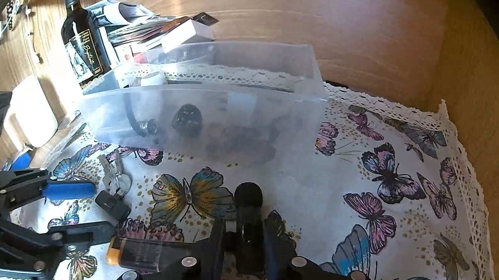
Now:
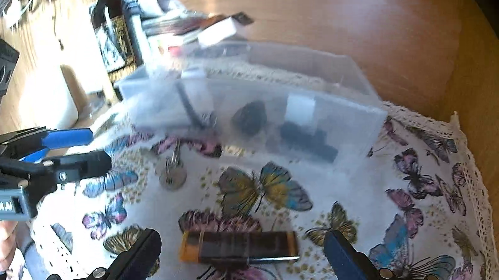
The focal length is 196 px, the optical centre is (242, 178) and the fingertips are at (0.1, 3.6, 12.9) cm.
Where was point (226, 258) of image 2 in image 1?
[141, 265]
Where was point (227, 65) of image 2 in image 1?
[186, 68]
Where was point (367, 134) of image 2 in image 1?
[311, 127]
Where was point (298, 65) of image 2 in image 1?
[259, 60]
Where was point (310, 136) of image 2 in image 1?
[252, 136]
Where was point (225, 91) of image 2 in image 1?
[163, 97]
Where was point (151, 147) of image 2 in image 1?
[106, 156]
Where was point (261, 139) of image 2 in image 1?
[201, 143]
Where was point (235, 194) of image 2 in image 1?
[165, 202]
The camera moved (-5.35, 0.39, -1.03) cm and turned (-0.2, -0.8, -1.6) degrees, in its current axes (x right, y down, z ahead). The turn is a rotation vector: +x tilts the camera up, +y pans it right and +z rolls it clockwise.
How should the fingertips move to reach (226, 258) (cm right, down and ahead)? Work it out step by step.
Match in image 1: (141, 265)
Lens distortion: too large to triangulate
Depth ≈ 11.5 cm
Right of the camera ≈ -1.0 cm
Down from the camera ≈ 5.0 cm
Offset = (right, down, depth) - fingertips = (-1.0, 5.0, 11.5) - (0.1, 3.6, 12.9) = (-1.1, 1.4, -1.4) cm
Between the fingers? yes
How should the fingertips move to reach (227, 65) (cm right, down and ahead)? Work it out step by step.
Match in image 1: (186, 68)
Lens distortion: too large to triangulate
Depth ≈ 27.6 cm
Right of the camera ≈ -2.5 cm
Down from the camera ≈ -18.3 cm
Offset = (right, down, depth) - fingertips = (-2.5, -18.3, 27.6) - (0.1, 3.6, 12.9) = (-2.6, -21.9, 14.7) cm
Between the fingers? no
